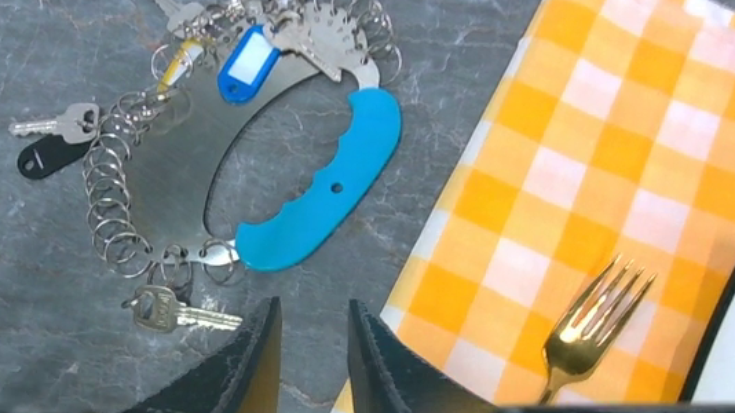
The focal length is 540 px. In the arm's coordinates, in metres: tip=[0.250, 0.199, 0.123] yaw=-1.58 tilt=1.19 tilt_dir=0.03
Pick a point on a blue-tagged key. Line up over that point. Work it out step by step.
Blue-tagged key: at (248, 66)
Spot straight below the gripper: (337, 353)
Error right in the image ≈ -0.046 m
Error up in the image ≈ 0.154 m
Image right, in the arm's axes = (cos(yaw), sin(yaw)) = (cos(-1.58), sin(-1.58)) = (-0.009, -1.000)
Image up, in the arm's axes = (-sin(yaw), cos(yaw)) = (1.000, -0.009)
Move = error right × image right + error up × image up = -0.046 × (-0.009, -1.000) + 0.154 × (1.000, -0.009) = (0.154, 0.045) m
Goal = tip + move = (0.250, 0.199) + (0.154, 0.045) = (0.404, 0.244) m
Length of the move = √(0.154² + 0.045²) = 0.160 m
Lined up already (within 0.02 m)? 0.160 ≥ 0.02, so no
